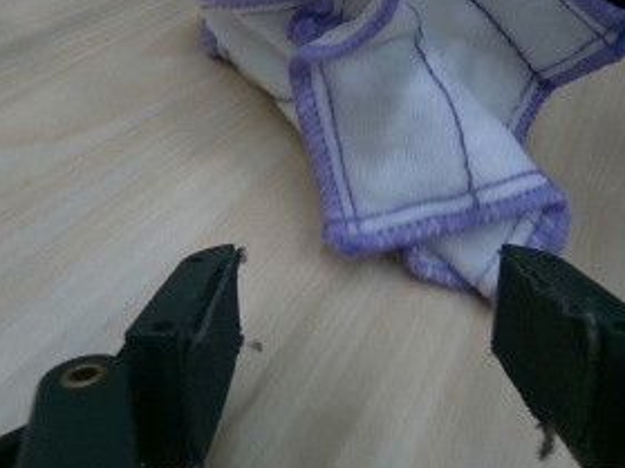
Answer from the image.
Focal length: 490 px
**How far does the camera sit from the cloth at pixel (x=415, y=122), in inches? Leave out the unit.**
5.8

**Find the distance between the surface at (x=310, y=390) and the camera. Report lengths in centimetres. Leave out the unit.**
12.3

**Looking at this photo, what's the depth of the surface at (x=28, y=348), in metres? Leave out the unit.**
0.111

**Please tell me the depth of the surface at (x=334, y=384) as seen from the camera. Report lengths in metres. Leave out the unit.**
0.126

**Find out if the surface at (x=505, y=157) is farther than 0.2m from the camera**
no

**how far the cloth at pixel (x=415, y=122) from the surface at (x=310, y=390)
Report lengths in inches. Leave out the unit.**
3.3

